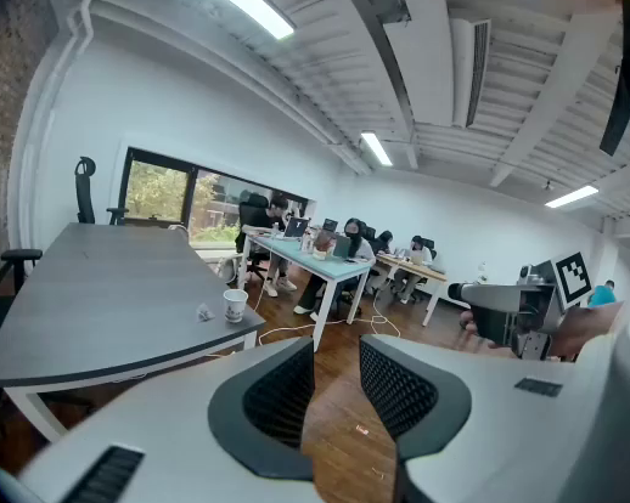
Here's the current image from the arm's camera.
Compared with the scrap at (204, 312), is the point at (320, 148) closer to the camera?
no
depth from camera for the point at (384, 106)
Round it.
209 cm
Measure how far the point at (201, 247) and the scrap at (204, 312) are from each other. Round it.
249 cm
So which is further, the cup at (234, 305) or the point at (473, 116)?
the point at (473, 116)
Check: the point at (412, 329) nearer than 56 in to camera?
no
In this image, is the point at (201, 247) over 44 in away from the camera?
yes
